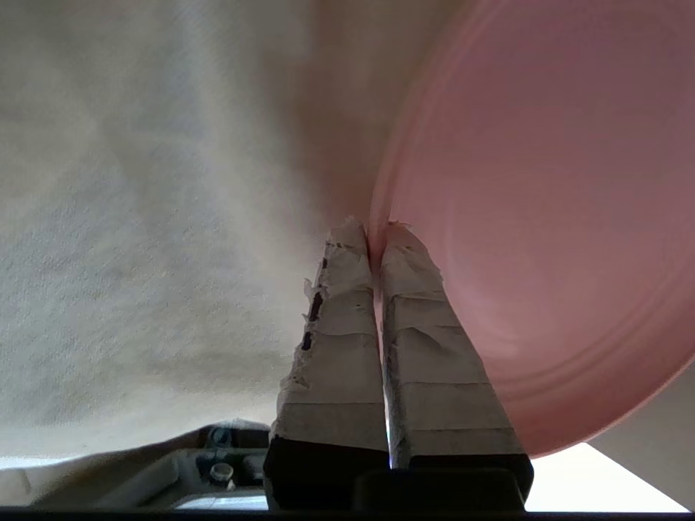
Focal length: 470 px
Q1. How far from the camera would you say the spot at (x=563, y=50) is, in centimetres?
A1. Around 15.0 centimetres.

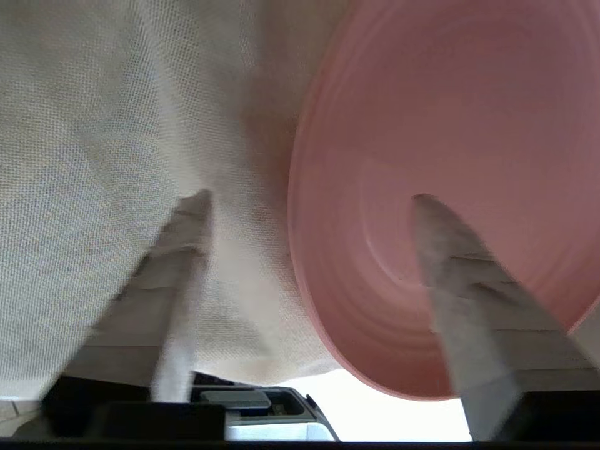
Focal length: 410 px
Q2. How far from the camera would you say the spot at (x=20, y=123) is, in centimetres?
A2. Around 10.7 centimetres.

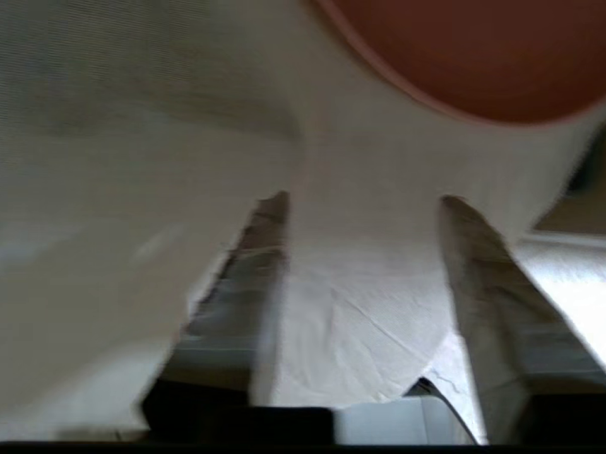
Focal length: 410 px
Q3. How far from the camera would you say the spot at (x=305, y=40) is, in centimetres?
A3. Around 16.5 centimetres.

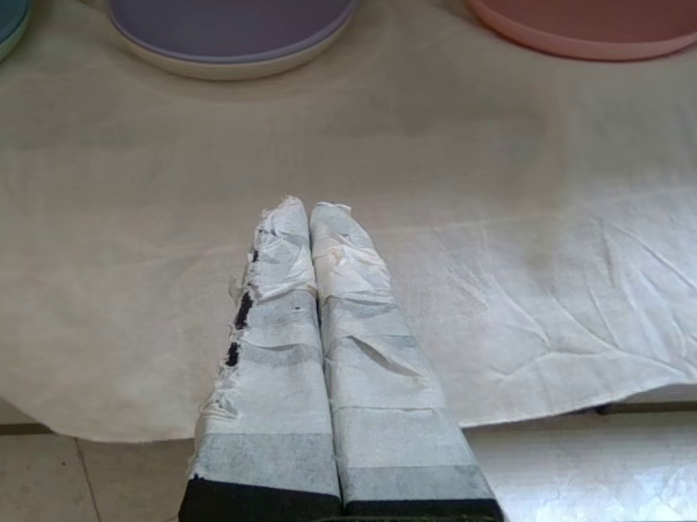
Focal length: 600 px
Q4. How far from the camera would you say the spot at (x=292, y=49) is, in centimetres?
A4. Around 42.5 centimetres.

